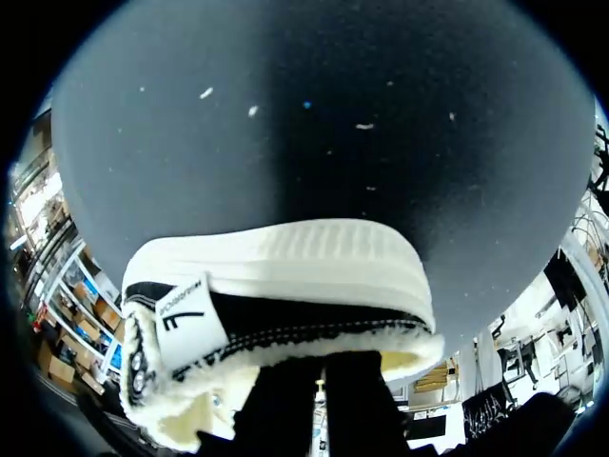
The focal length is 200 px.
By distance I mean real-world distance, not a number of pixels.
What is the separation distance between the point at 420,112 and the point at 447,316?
5.23 inches

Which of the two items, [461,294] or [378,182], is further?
[461,294]

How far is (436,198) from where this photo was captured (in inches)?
2.64

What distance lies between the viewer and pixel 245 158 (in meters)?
0.07

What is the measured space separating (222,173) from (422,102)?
0.08 metres

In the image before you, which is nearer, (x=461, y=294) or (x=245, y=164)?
(x=245, y=164)

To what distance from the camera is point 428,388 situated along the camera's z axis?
1921 mm

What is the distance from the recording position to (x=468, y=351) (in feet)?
3.69

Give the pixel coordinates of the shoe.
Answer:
[286, 268]

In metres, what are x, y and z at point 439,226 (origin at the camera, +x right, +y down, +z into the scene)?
(0.052, -0.008, 0.074)

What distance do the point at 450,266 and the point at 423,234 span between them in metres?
0.03

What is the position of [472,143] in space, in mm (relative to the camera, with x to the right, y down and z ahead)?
(56, -36, 49)

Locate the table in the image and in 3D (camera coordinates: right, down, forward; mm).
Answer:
(333, 114), at (5, -42, 55)

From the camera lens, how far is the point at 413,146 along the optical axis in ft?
0.19

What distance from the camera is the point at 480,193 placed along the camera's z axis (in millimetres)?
60

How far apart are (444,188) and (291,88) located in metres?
0.07

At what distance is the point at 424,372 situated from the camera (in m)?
0.22

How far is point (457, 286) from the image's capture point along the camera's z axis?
95 millimetres

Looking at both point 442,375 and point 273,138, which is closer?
point 273,138
